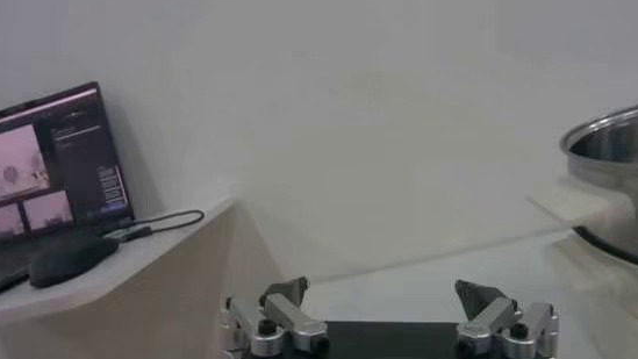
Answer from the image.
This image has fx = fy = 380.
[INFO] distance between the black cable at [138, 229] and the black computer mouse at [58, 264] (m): 0.132
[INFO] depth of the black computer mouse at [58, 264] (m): 0.440
